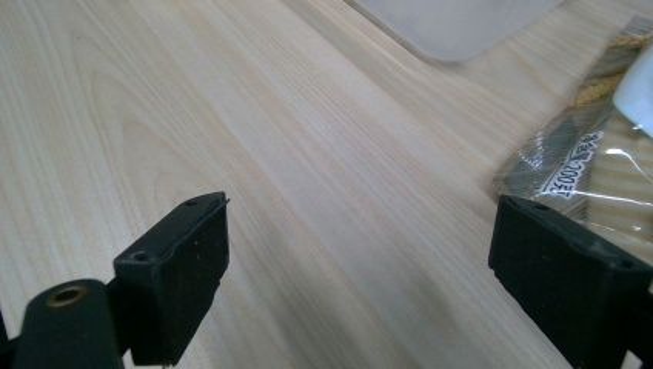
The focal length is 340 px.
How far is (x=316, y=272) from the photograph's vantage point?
127 mm

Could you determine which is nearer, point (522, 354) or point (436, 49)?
point (522, 354)

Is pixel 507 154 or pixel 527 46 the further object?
pixel 527 46

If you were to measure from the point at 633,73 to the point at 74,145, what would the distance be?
0.828 ft

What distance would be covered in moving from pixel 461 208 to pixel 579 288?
0.248ft

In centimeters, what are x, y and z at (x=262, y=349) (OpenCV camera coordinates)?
(-2.2, 5.6, 11.3)

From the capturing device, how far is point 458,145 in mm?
155

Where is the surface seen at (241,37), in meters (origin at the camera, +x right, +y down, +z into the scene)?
(-0.049, -0.084, 0.191)

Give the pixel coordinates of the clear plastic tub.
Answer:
[453,23]

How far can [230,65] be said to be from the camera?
18.0 centimetres

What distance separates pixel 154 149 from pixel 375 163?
0.101m

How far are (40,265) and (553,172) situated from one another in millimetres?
206

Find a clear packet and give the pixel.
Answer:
[592, 165]

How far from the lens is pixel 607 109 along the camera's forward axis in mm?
139

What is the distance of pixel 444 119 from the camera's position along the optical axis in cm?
16.2

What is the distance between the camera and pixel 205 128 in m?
0.160

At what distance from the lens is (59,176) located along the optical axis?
0.484ft

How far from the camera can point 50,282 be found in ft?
0.410

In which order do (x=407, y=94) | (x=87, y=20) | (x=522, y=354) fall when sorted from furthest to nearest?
(x=87, y=20) → (x=407, y=94) → (x=522, y=354)
